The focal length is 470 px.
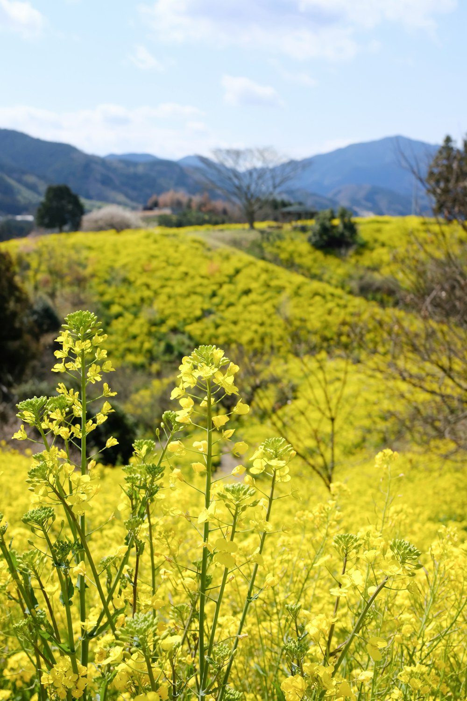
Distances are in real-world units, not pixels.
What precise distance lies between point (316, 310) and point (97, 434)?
11.3 m

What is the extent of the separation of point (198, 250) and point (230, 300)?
5302 millimetres

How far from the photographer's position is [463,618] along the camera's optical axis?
2.11 m

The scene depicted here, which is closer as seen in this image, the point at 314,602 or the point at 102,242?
the point at 314,602

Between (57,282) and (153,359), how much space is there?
6.23m

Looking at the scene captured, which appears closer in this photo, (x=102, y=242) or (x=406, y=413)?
(x=406, y=413)

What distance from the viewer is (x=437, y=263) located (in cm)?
633

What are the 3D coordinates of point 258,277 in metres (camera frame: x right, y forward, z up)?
(1.11, 21.55, 3.29)

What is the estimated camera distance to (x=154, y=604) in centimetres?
132

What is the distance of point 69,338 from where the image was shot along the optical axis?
1.38m

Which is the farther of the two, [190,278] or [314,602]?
[190,278]

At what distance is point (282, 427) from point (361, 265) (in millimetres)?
15559

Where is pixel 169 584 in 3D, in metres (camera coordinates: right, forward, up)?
(-0.32, 2.38, -1.17)

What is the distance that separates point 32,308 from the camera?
1605cm

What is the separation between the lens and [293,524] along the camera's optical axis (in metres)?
1.97

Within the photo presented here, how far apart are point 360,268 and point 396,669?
23365 mm

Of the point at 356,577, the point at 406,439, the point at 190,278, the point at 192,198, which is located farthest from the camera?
the point at 192,198

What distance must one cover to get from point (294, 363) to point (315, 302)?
4664mm

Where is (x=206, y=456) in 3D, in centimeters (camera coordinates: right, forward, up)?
(-7, 117, -26)

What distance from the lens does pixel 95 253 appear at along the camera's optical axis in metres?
22.4

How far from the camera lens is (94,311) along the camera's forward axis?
17.6 meters

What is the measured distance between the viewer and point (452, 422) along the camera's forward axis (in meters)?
5.86

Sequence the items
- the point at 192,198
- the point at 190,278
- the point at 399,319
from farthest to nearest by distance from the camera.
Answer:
the point at 192,198 → the point at 190,278 → the point at 399,319
